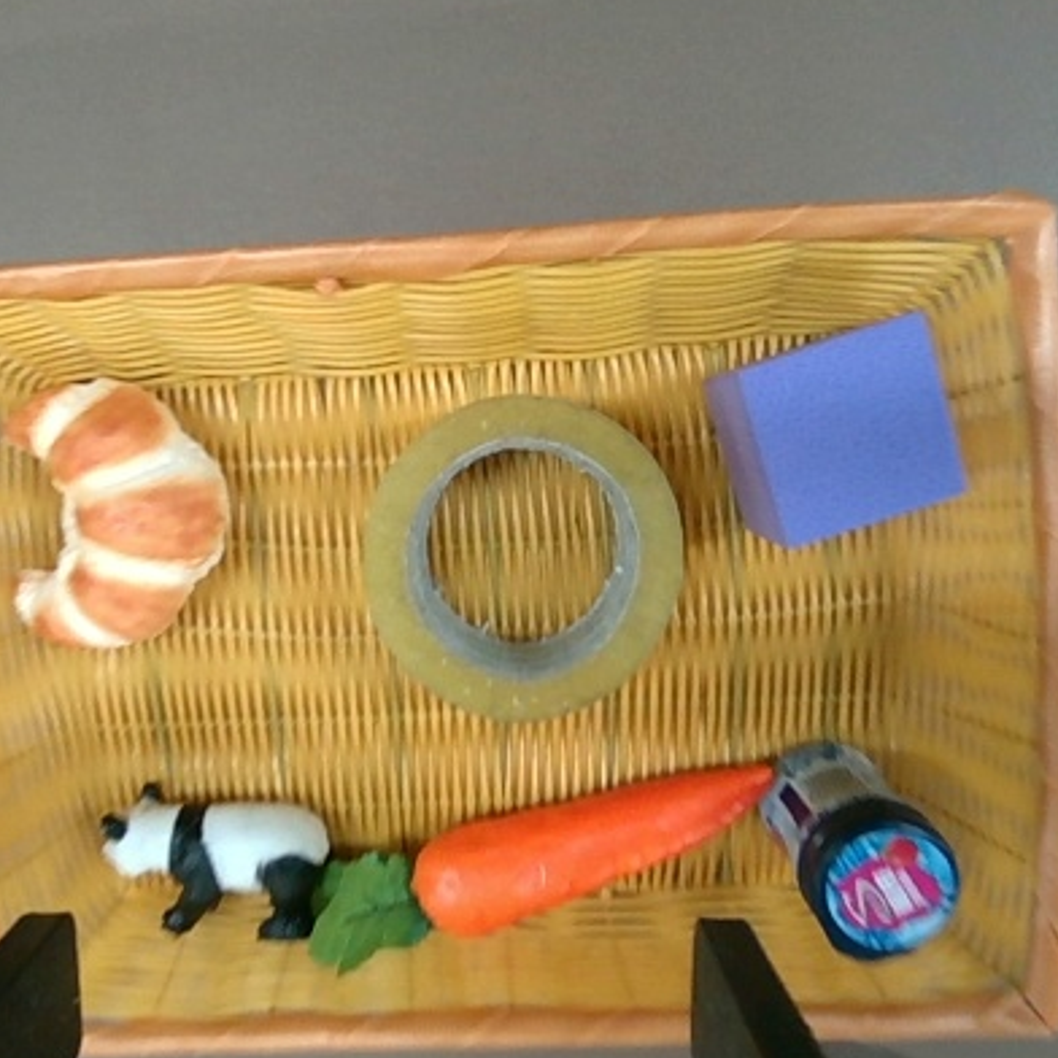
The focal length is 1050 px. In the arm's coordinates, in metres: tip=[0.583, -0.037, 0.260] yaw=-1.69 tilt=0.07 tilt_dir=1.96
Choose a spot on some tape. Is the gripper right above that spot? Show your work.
Tape: at (500, 678)
Where the gripper would land: (456, 690)
Offset right in the image ≈ 0.016 m
Offset up in the image ≈ 0.004 m
Image right, in the arm's axes = (cos(yaw), sin(yaw)) = (cos(-1.69), sin(-1.69)) = (-0.119, -0.993)
Image up, in the arm's axes = (-sin(yaw), cos(yaw)) = (0.993, -0.119)
Move = offset right · image right + offset up · image up = 0.016 · (-0.119, -0.993) + 0.004 · (0.993, -0.119) = (0.002, -0.016) m
Goal = tip + move = (0.583, -0.037) + (0.002, -0.016) = (0.585, -0.053) m
Distance to move = √(0.002² + (-0.016)²) = 0.016 m
Lined up (within 0.02 m)? 0.016 < 0.02, so yes
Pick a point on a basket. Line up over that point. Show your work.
Basket: at (913, 638)
Where the gripper would land: (456, 690)
Offset right in the image ≈ 0.173 m
Offset up in the image ≈ 0.009 m
Image right, in the arm's axes = (cos(yaw), sin(yaw)) = (cos(-1.69), sin(-1.69)) = (-0.119, -0.993)
Image up, in the arm's axes = (-sin(yaw), cos(yaw)) = (0.993, -0.119)
Move = offset right · image right + offset up · image up = 0.173 · (-0.119, -0.993) + 0.009 · (0.993, -0.119) = (-0.012, -0.173) m
Goal = tip + move = (0.583, -0.037) + (-0.012, -0.173) = (0.571, -0.210) m
Distance to move = √((-0.012)² + (-0.173)²) = 0.173 m
Lined up before moving (within 0.02 m)? 0.173 ≥ 0.02, so no
